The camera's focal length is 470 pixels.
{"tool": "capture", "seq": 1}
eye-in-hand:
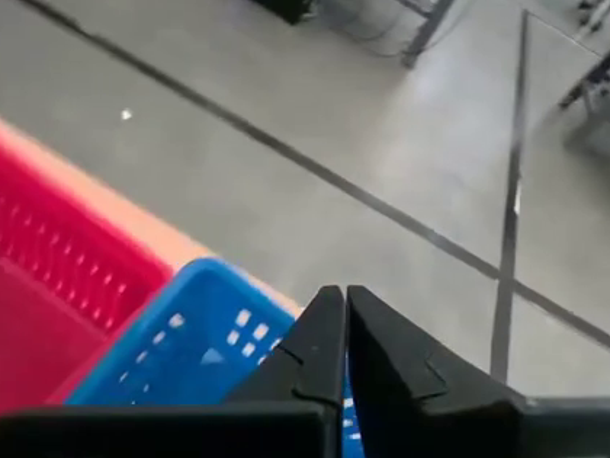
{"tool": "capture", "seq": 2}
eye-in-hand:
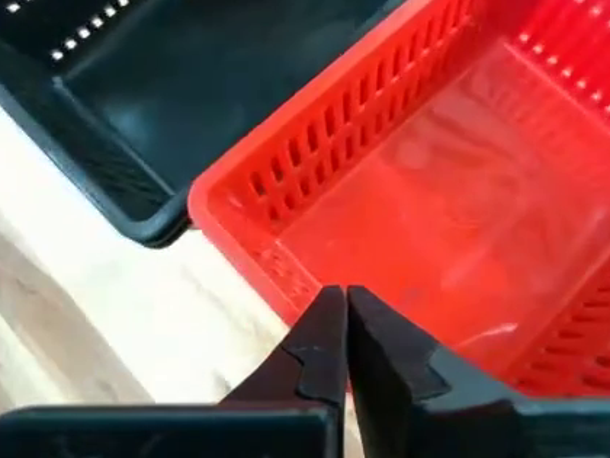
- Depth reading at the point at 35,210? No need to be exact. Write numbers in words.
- thirty-four centimetres
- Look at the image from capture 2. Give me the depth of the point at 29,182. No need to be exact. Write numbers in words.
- thirty-five centimetres
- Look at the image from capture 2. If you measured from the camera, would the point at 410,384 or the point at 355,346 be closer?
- the point at 410,384
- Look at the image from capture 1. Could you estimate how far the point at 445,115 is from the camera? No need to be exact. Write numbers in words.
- two hundred forty-six centimetres
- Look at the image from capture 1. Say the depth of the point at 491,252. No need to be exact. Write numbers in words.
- one hundred ninety-four centimetres
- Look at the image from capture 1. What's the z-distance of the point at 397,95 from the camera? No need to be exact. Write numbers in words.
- two hundred forty centimetres
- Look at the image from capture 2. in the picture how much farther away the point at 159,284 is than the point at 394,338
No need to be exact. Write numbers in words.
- twenty-five centimetres
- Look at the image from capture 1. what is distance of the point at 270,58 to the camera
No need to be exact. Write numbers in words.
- two hundred nineteen centimetres
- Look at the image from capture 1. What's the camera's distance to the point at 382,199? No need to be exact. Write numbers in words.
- one hundred eighty-eight centimetres
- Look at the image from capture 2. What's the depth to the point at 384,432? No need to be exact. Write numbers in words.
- seven centimetres
